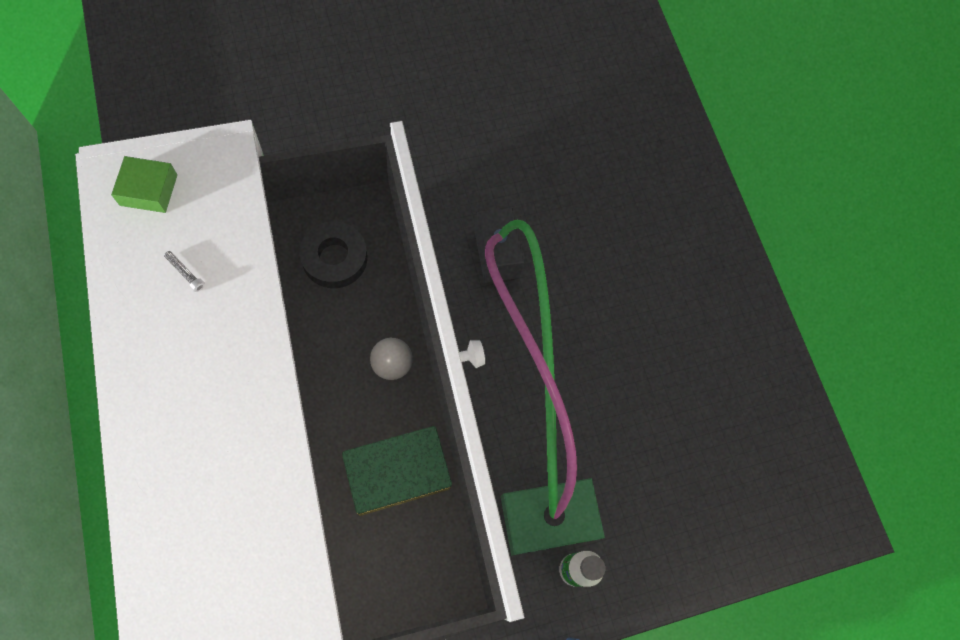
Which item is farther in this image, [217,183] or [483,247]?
[483,247]

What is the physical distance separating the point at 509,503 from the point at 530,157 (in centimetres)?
58.7

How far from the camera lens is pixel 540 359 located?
95.6 cm

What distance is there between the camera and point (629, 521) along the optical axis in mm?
1117

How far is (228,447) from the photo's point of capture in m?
0.642

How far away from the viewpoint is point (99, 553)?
1638 millimetres

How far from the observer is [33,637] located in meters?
1.340

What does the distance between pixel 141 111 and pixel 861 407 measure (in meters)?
1.718

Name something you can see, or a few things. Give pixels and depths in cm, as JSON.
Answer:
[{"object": "bolt", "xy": [185, 272], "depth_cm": 68.0}, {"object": "bottle", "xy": [582, 569], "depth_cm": 96.9}]

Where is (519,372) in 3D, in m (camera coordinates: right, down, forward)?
(0.061, 0.081, 1.179)

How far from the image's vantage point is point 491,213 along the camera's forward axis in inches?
46.94

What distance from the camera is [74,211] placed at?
1.893 m

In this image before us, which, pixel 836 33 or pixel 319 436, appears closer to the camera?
pixel 319 436

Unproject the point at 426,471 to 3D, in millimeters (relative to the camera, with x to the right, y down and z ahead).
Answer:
(-51, 146, 733)

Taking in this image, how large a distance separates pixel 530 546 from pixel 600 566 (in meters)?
0.117

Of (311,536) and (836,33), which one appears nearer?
(311,536)

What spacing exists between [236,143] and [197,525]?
0.357 meters

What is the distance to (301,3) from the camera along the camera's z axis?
1376 mm
